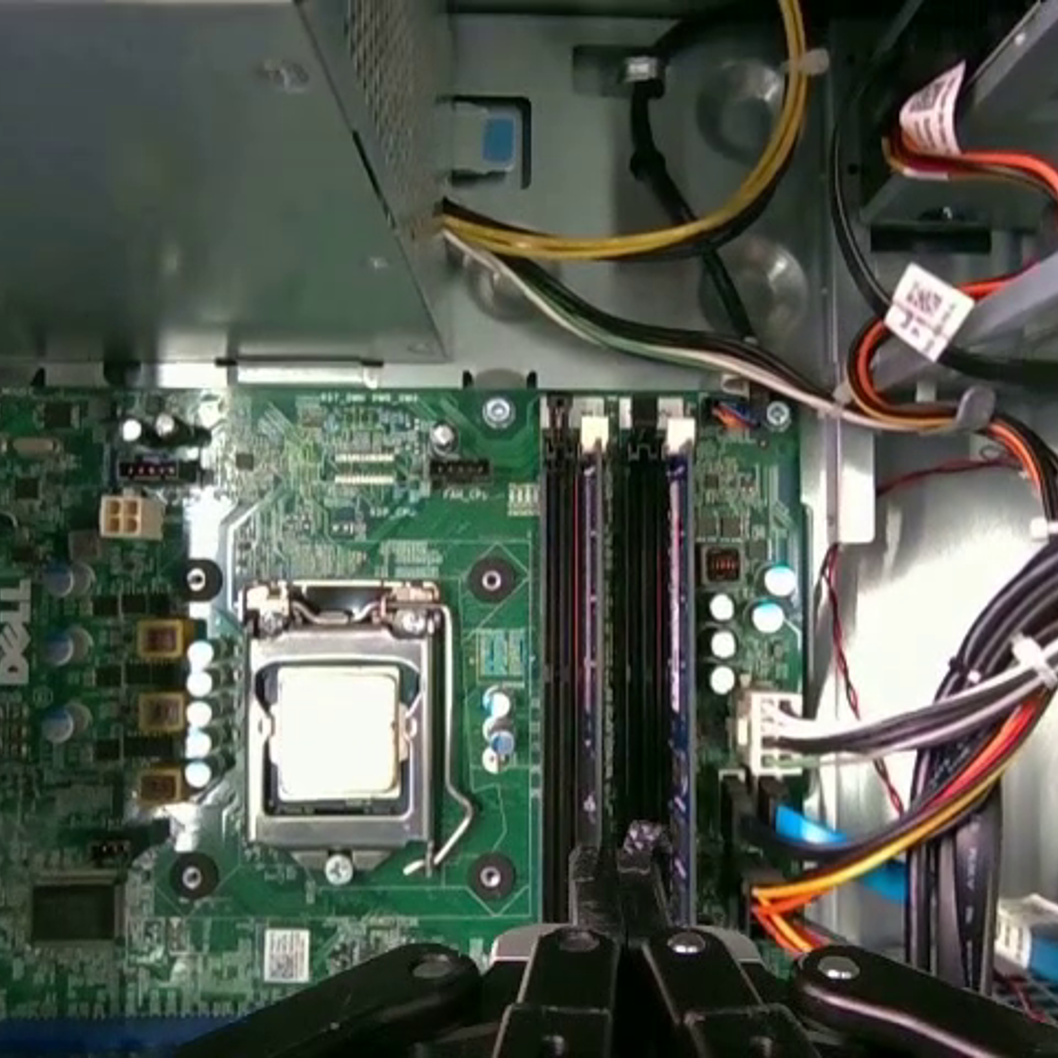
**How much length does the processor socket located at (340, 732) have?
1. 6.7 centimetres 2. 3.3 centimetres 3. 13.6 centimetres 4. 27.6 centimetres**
1.

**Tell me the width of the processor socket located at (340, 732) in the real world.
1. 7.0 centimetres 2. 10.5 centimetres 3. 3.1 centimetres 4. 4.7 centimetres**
4.

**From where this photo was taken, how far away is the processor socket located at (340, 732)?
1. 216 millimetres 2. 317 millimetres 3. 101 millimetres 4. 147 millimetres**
1.

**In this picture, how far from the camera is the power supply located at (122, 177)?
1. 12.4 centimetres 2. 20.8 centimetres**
1.

